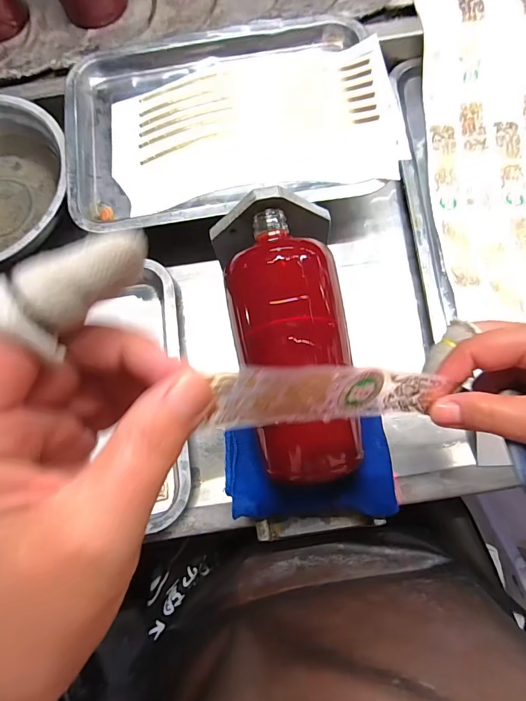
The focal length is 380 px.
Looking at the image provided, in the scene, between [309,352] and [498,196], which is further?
[498,196]

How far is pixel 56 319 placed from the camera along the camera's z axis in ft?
0.360

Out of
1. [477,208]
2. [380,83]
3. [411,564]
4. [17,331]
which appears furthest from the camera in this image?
[477,208]

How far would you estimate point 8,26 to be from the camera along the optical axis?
0.461 m

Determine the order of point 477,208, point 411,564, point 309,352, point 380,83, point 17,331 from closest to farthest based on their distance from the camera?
point 17,331, point 309,352, point 411,564, point 380,83, point 477,208

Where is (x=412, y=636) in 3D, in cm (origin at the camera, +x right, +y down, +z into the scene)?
(9.3, 17.8, 23.3)

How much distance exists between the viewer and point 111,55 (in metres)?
0.399

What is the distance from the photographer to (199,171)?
38.4cm

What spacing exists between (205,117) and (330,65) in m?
0.133

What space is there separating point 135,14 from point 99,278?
1.734 ft

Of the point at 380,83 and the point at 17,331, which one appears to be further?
the point at 380,83

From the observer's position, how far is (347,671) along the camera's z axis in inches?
8.24

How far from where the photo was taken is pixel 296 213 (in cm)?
30.6

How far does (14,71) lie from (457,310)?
561mm

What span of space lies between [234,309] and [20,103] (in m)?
0.359

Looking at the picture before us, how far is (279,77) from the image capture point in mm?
389

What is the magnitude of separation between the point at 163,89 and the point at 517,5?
15.28 inches

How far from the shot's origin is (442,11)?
0.418 metres

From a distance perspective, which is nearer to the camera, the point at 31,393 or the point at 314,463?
the point at 31,393

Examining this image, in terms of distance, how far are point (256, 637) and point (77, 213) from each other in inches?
14.86

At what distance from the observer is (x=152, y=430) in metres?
0.118

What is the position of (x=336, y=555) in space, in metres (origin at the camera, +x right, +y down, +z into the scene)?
(0.066, 0.184, 0.337)

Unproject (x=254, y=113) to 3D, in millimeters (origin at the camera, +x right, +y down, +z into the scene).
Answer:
(-8, -238, 387)
